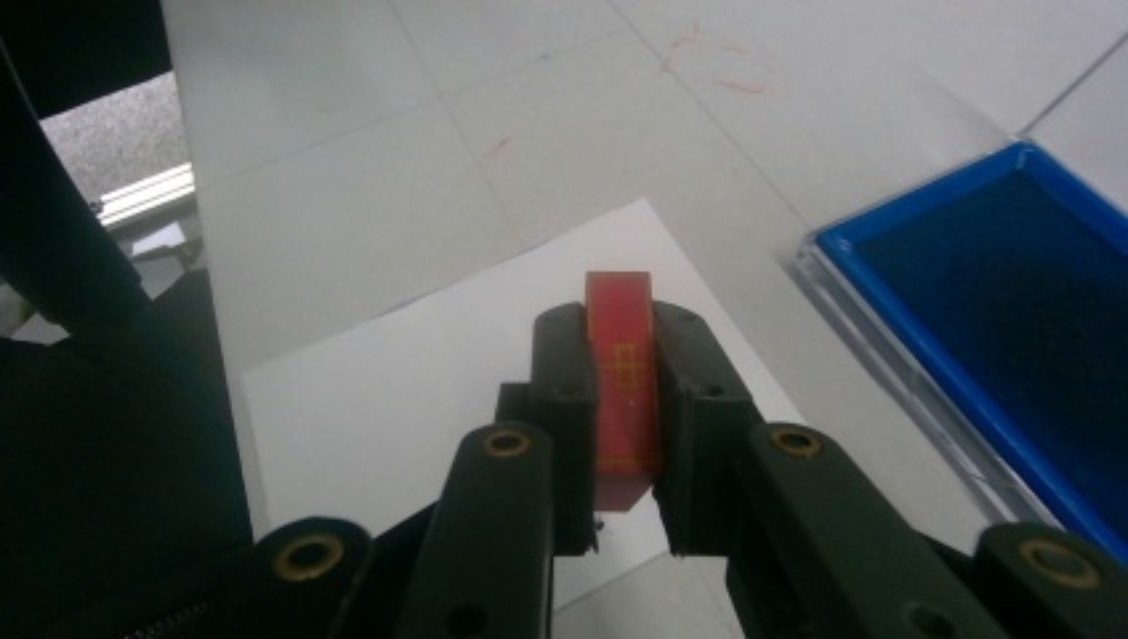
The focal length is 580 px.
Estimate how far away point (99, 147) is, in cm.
122.4
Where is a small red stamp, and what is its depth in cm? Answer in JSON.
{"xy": [621, 387], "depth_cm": 9.0}
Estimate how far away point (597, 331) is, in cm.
9.5
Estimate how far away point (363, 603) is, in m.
0.055
